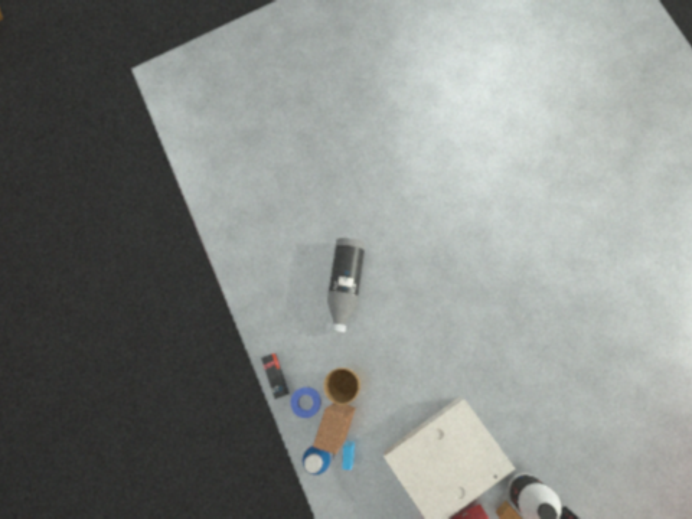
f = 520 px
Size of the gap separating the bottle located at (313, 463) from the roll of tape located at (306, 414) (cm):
5
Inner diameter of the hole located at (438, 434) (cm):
2
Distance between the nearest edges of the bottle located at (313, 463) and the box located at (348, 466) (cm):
2
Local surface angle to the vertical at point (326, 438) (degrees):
90
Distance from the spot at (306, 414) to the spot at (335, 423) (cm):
19
